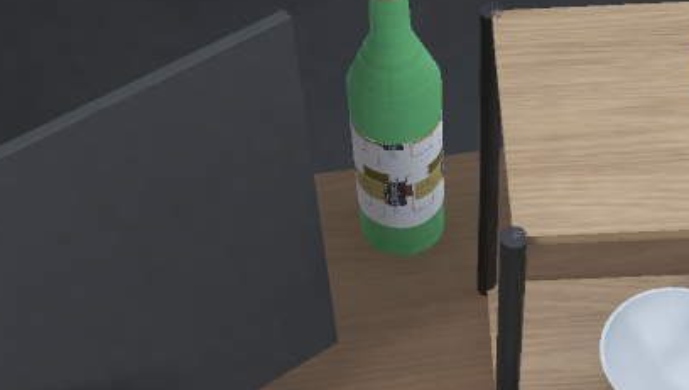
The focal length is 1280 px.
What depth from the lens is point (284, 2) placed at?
267.2 centimetres

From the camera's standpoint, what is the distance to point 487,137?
949 mm

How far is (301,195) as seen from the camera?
792 mm

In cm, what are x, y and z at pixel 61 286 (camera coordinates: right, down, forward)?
(-15.7, 5.1, 72.3)

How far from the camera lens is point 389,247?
1.136 m

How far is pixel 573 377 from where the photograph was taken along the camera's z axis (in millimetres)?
1042

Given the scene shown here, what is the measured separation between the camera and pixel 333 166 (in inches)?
93.63

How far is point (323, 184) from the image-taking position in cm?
120.1

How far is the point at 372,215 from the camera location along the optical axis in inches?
43.80

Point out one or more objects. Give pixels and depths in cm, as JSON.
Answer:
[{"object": "bowl", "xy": [681, 357], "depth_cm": 104.1}, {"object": "bottle", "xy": [396, 122], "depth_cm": 100.6}]
